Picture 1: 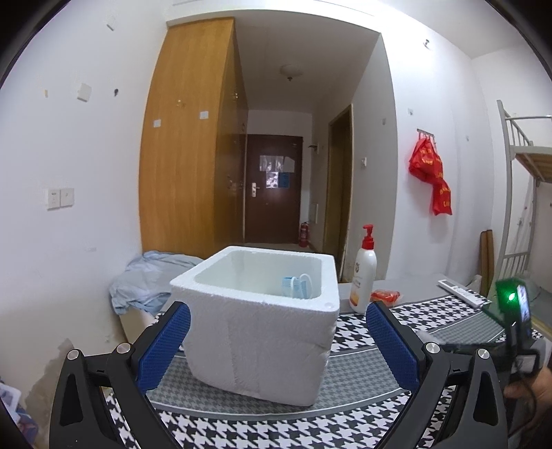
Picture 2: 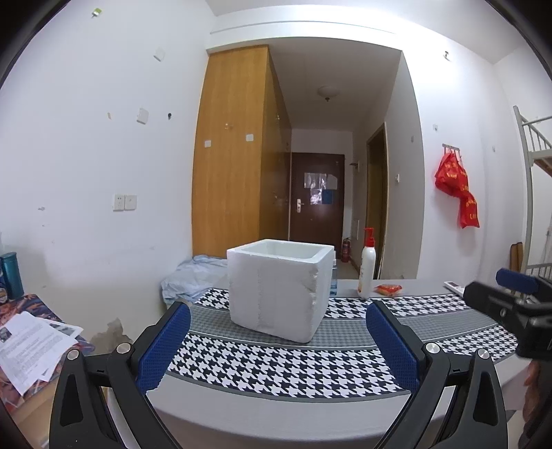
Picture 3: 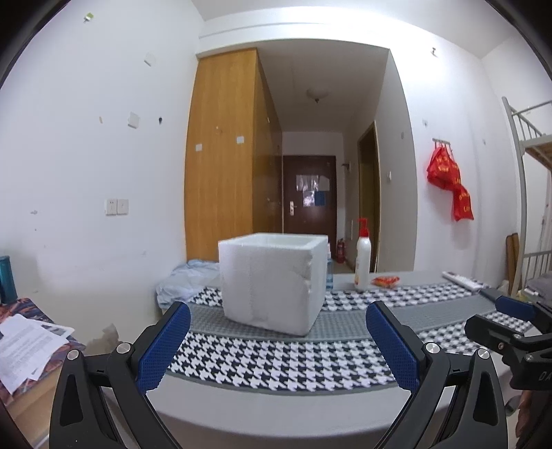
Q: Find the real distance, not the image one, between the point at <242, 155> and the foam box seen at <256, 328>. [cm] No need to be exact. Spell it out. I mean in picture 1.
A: Three hundred fifty-one centimetres.
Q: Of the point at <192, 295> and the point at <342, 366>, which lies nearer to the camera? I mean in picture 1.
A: The point at <192, 295>.
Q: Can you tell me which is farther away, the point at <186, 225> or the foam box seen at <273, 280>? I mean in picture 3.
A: The point at <186, 225>.
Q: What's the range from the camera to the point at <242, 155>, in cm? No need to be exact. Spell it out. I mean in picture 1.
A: Three hundred thirty-one centimetres.
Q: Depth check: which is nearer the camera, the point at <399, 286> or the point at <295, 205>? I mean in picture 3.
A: The point at <399, 286>.
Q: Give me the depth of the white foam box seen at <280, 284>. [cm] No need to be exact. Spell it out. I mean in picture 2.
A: Thirty-six centimetres.
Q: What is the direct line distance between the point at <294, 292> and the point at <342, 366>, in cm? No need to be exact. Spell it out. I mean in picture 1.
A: Fifteen centimetres.
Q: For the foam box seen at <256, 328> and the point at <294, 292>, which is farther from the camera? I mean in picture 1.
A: The point at <294, 292>.
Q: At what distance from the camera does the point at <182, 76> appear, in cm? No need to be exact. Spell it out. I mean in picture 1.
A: One hundred ten centimetres.
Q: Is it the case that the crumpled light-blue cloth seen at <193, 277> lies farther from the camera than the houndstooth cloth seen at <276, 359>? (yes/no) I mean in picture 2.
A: Yes.
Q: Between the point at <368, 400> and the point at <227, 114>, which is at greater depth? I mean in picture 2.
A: The point at <227, 114>.
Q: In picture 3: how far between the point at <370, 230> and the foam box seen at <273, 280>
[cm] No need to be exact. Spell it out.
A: Two hundred eighty-seven centimetres.
